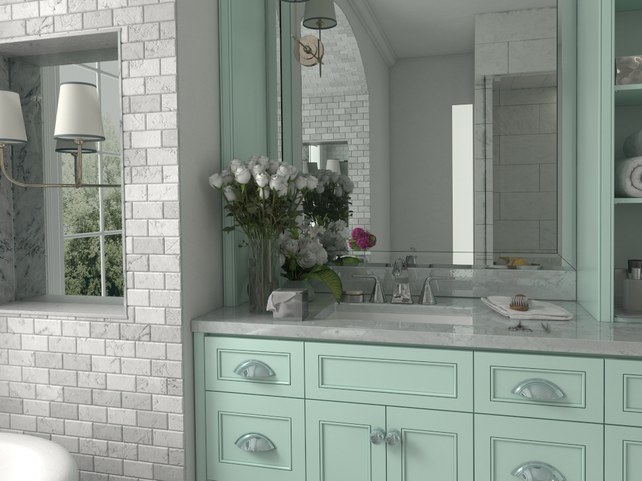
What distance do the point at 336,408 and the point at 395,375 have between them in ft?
0.82

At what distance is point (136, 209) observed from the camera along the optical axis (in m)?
2.11

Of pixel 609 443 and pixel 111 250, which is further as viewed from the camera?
pixel 111 250

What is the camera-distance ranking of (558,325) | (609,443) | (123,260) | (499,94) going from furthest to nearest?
(499,94) > (123,260) > (558,325) > (609,443)

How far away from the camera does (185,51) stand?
2123mm

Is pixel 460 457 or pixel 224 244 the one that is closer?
pixel 460 457

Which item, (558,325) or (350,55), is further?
(350,55)

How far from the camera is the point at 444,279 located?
2.42 m

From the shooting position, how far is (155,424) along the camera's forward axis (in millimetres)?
2123

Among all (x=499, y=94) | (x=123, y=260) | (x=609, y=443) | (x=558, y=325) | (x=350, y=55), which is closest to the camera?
(x=609, y=443)

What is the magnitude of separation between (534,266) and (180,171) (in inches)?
62.5

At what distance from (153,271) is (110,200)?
454 mm

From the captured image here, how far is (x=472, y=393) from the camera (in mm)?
1888

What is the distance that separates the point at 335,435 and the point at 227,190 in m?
1.01

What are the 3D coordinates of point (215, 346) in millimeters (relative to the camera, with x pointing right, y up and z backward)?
(-403, -495, -2131)

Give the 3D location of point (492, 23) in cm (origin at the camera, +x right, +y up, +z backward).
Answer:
(78, 88, -251)

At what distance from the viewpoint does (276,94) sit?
9.10 ft

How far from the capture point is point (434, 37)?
2.58m

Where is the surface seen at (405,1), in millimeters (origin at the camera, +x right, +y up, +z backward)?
(396, 1015, -2612)

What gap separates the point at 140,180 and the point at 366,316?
112 cm

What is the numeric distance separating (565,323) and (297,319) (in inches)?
38.7

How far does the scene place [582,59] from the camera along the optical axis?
2.31 meters

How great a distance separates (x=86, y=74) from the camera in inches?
93.1
